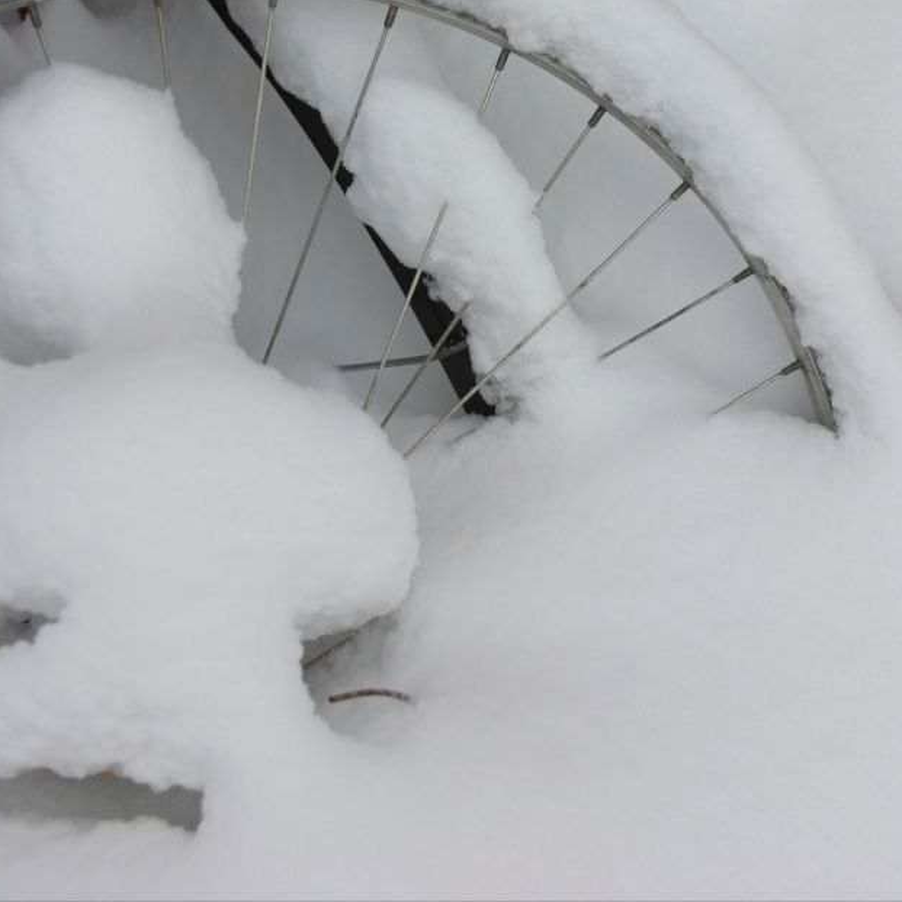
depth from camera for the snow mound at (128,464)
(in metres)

1.009

